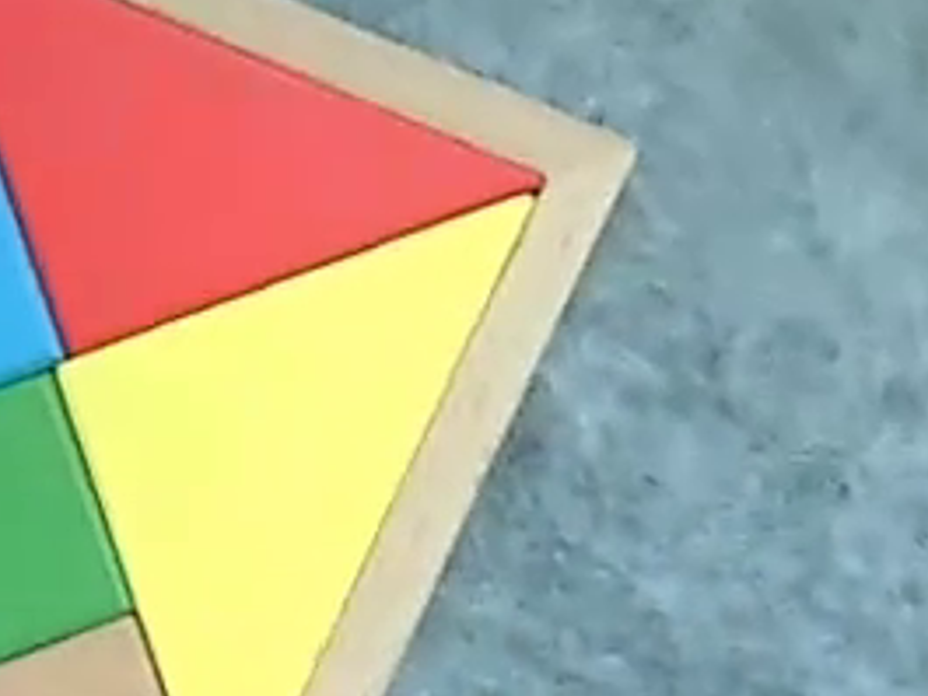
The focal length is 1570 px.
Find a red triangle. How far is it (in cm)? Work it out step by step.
Position in the image: (187, 173)
Edge pixels: (108, 340), (231, 50)
Size in the image = sqrt((231 - 108)**2 + (340 - 50)**2) = 315 px
True size ~ 4.4 cm
Depth = focal length * true size / size in the image = 1570 * 4.4 / 315 = 21.9 cm
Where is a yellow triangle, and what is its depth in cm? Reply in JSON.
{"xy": [246, 428], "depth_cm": 20.9}
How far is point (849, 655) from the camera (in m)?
0.210
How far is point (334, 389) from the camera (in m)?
0.209
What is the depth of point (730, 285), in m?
0.218
